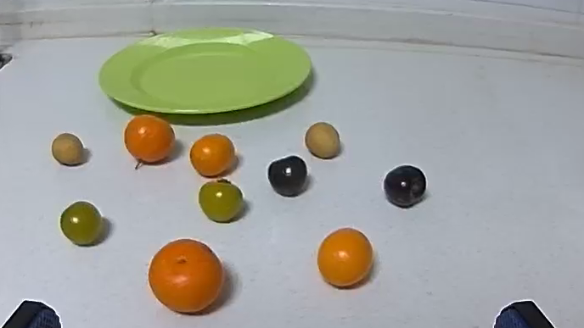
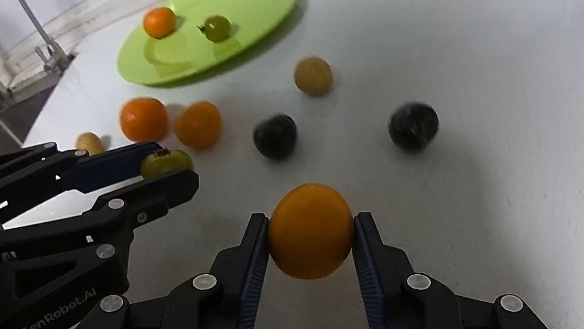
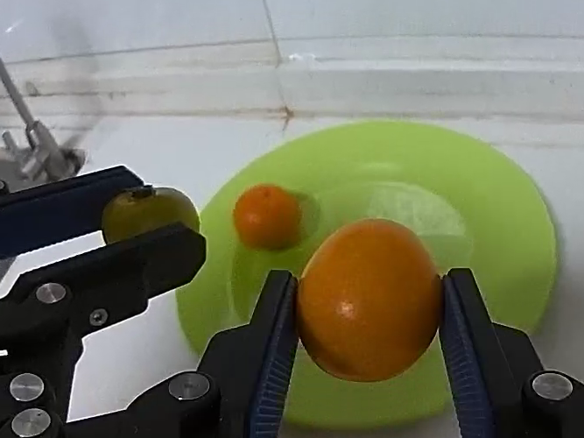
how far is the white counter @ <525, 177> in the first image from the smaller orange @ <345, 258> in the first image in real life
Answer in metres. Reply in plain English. From the smaller orange @ <345, 258> in the first image to the white counter @ <525, 177> in the first image it is 0.199 metres.
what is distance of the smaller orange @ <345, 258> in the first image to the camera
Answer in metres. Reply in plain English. The distance between the lens and the smaller orange @ <345, 258> in the first image is 0.284 metres.
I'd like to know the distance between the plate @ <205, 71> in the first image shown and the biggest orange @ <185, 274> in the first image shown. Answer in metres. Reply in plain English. A straight line from the plate @ <205, 71> in the first image shown to the biggest orange @ <185, 274> in the first image shown would be 0.324 metres long.
